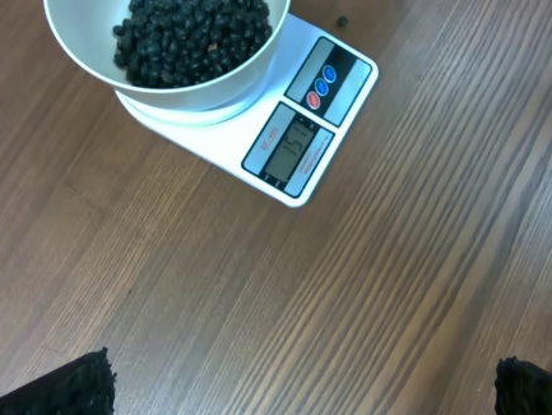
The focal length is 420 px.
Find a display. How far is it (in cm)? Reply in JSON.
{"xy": [292, 147], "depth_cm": 35.0}
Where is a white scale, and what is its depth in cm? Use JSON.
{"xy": [269, 138], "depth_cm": 34.6}
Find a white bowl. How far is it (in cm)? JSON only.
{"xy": [82, 19], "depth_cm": 29.6}
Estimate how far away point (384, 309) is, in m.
0.35
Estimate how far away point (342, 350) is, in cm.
34.2
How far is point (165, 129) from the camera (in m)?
0.34
